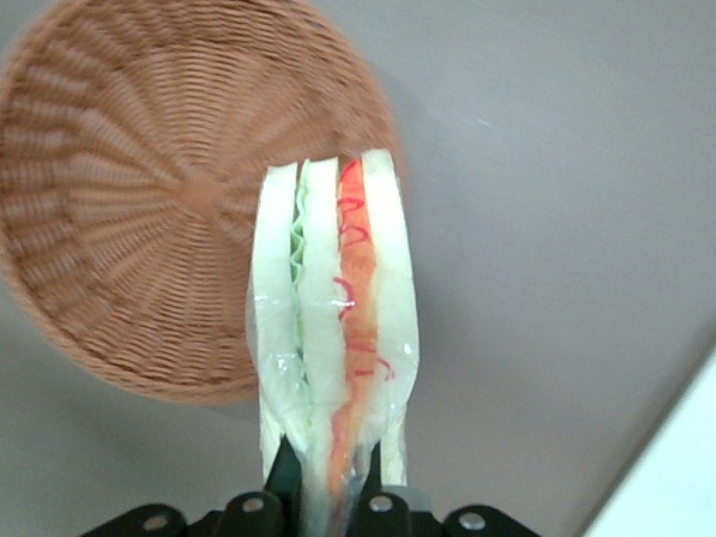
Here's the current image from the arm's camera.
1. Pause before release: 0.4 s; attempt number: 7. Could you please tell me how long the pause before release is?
0.4 s
2. What's the z-distance of point <276, 113> from the camera? Measure in metres.
0.397 m
3. From the camera, how far is point <143, 477>? Measure in metres.
0.465 m
4. Work out how far the basket seen at <131, 195> is from the camera's viewpoint. Measure in metres.
0.416 m
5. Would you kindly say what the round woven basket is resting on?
The basket is resting on a plain grey surface.
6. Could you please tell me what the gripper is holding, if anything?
The gripper is holding a sandwich in clear wrapping.
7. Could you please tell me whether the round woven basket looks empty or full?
The round woven basket looks empty.
8. Is it point <147, 293> or the sandwich seen at <331, 320> that's farther from the camera?
Point <147, 293>
